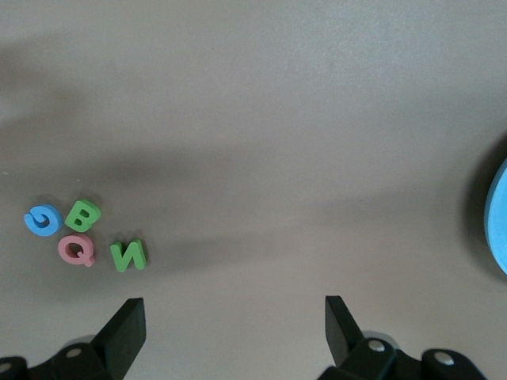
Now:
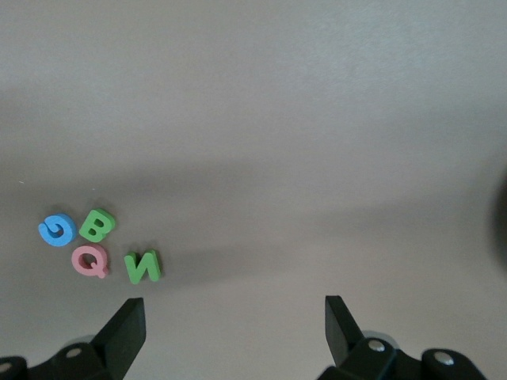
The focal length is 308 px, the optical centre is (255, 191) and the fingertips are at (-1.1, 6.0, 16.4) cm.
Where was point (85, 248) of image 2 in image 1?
[71, 237]
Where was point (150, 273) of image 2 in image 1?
[136, 261]
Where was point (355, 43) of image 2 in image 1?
[334, 39]
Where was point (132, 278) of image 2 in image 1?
[118, 266]
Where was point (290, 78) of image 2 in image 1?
[271, 73]
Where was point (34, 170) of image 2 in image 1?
[18, 161]
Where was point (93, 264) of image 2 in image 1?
[80, 253]
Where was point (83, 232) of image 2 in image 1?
[69, 222]
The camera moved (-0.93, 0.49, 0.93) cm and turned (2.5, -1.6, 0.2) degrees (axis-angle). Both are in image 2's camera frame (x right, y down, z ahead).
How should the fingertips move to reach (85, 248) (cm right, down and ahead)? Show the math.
In image 1: (71, 237)
Lens distortion: small
Corrected for the turn = (71, 237) rotated by (-2.5, 1.6, -0.2) degrees = (81, 251)
Shift in x = 81 − 85 = -4 px, too small to triangulate
Depth by eye ≈ 29.9 cm
Right of the camera ≈ -16.7 cm
Down from the camera ≈ 5.6 cm
From the fingertips = (right, down, depth) − fingertips = (-16.7, 5.6, 29.9) − (-1.1, 6.0, 16.4) = (-15.6, -0.4, 13.5) cm
Would the fingertips close on that exact spot? no
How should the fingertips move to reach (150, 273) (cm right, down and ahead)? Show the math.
In image 1: (136, 261)
Lens distortion: small
Corrected for the turn = (136, 261) rotated by (-2.5, 1.6, -0.2) degrees = (145, 275)
Shift in x = 145 − 150 = -5 px, too small to triangulate
Depth by eye ≈ 30.4 cm
Right of the camera = (x − centre x) × depth / focal length = (150 − 255) × 30.4 / 308 = -10.4 cm
Down from the camera = (y − centre y) × depth / focal length = (273 − 191) × 30.4 / 308 = 8.1 cm
From the fingertips = (right, down, depth) − fingertips = (-10.4, 8.1, 30.4) − (-1.1, 6.0, 16.4) = (-9.3, 2.1, 14.0) cm
Would the fingertips close on that exact spot? no
